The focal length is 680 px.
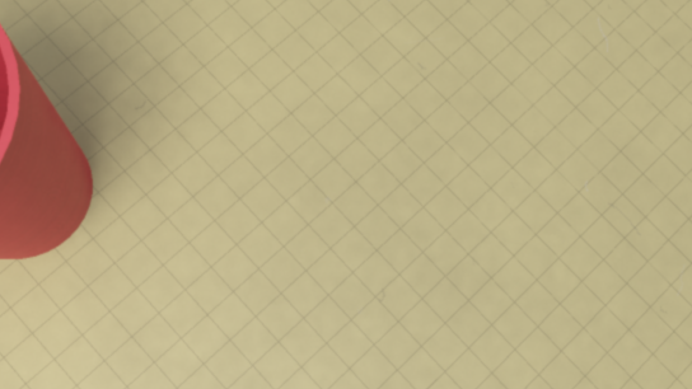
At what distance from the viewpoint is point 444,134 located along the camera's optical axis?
32.1cm

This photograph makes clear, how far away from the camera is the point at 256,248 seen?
30.5 cm

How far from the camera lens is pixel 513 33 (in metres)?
0.334

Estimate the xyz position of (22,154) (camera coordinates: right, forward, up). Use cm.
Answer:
(-9.8, 21.0, 1.2)

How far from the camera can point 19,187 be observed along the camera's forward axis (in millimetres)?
219

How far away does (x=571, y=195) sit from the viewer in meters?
0.317

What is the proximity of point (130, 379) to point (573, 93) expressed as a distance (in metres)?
0.241

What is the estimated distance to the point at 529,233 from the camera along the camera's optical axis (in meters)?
0.312

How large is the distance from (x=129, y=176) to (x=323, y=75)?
0.330 feet

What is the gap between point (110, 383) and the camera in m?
0.290

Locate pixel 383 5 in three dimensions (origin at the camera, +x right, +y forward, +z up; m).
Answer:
(0.018, 0.334, 0.092)

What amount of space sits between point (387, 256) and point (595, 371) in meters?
0.106

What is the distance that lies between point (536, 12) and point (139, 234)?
217 millimetres

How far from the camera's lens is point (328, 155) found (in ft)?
1.037

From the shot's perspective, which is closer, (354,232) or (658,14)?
(354,232)

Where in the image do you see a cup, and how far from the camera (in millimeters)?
(28, 155), 215 millimeters
